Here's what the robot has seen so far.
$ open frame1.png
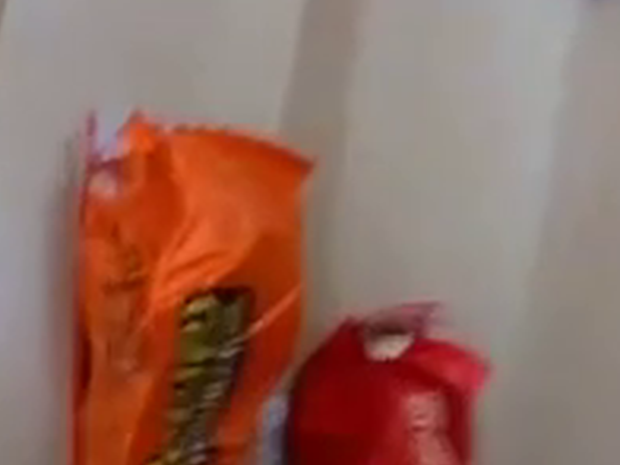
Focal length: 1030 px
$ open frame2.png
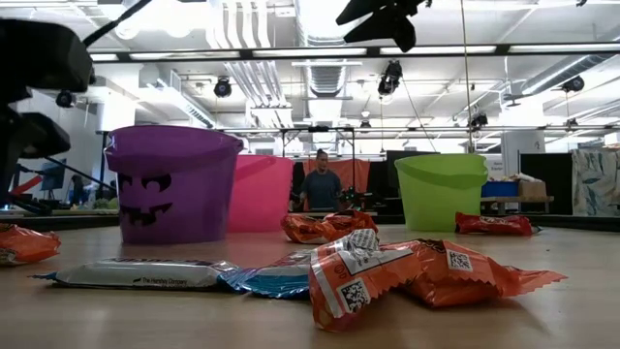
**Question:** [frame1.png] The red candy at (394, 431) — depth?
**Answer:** Around 14 cm.

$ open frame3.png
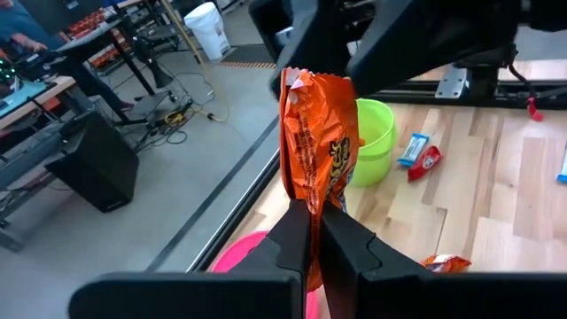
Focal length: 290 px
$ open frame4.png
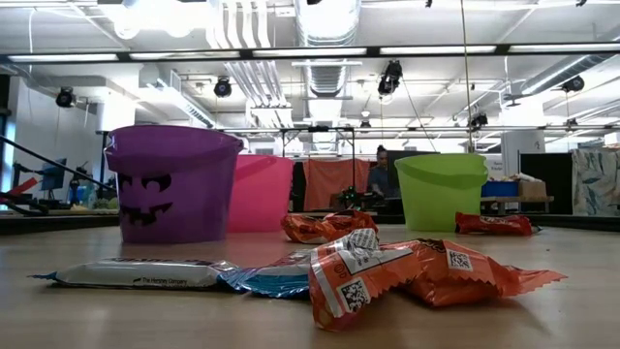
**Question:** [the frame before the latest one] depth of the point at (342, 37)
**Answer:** Around 16 cm.

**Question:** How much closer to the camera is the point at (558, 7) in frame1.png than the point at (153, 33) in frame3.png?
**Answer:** 426 cm.

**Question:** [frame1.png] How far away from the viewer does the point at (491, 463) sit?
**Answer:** Around 17 cm.

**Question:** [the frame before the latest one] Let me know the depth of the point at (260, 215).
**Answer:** Around 60 cm.

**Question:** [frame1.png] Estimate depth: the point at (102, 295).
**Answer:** Around 12 cm.

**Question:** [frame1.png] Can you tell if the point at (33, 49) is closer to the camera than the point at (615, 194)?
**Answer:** Yes.

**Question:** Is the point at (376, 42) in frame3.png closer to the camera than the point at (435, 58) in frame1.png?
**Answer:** Yes.

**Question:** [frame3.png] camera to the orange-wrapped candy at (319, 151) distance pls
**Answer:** Around 9 cm.

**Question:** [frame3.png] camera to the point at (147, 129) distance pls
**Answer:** Around 311 cm.

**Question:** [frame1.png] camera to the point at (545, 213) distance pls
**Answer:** Around 18 cm.

